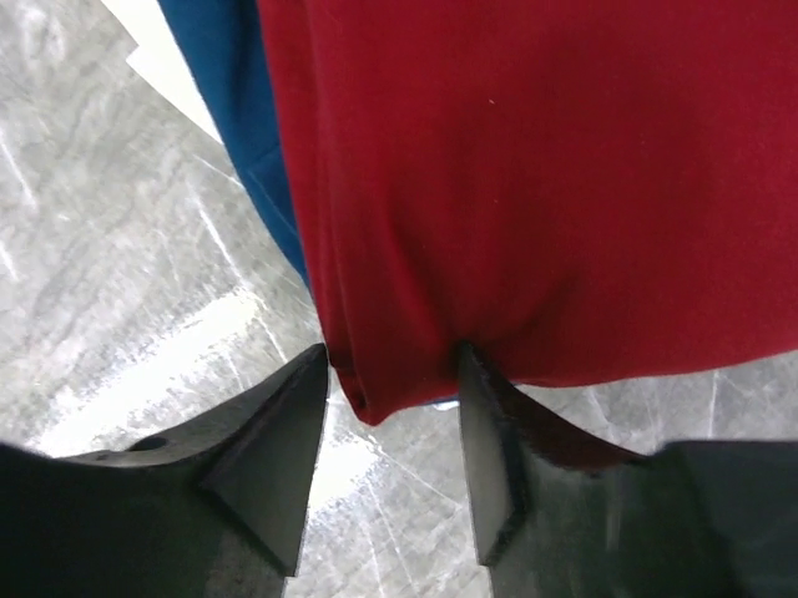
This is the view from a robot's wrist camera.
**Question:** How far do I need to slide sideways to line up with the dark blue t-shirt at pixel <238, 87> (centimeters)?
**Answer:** Left: 4.4 cm.

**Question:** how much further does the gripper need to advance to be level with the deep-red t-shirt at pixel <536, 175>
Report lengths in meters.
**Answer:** 0.020 m.

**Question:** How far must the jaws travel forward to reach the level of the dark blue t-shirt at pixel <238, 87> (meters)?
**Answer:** 0.053 m.

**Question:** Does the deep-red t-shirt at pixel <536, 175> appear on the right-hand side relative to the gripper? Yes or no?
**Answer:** Yes.

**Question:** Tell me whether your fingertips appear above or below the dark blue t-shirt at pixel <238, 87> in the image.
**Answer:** Below.

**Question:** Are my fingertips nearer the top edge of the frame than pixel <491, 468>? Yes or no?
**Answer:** Yes.

